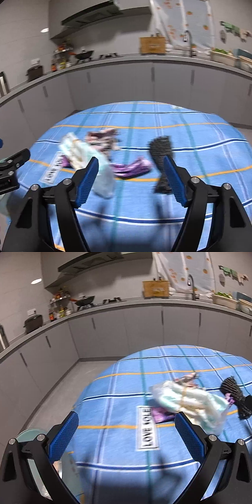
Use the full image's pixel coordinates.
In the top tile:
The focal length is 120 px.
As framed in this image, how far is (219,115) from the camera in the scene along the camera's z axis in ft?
3.708

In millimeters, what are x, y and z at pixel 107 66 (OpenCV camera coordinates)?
(-216, -706, 1287)

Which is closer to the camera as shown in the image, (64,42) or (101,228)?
(101,228)

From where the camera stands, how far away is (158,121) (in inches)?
13.51

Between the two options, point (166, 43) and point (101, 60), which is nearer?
point (101, 60)

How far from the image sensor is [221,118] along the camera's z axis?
0.304 m

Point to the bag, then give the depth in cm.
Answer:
[81,153], 19.4 cm

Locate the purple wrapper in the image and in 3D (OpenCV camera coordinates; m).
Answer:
[131, 168], at (0.009, 0.074, 0.200)

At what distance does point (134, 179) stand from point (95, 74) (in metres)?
1.467

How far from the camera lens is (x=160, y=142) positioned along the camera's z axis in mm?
231

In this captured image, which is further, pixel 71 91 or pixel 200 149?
pixel 71 91

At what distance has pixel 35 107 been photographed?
3.673 ft

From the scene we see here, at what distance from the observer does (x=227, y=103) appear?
1014mm

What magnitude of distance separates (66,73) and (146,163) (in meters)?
1.820

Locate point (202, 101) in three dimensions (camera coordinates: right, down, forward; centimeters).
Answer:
(86.5, -28.5, 113.6)

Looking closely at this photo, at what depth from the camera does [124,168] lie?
202 millimetres

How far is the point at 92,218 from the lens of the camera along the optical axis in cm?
13.9

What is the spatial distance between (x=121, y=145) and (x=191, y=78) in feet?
3.868

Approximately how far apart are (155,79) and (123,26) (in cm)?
111.3
